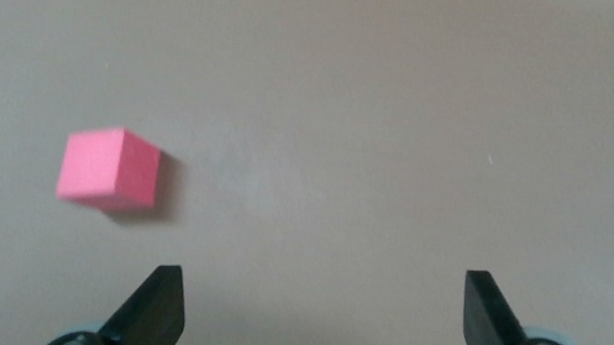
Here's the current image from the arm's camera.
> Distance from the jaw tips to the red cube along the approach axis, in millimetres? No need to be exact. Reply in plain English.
250 mm from the fingertips.
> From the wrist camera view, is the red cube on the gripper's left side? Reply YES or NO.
YES
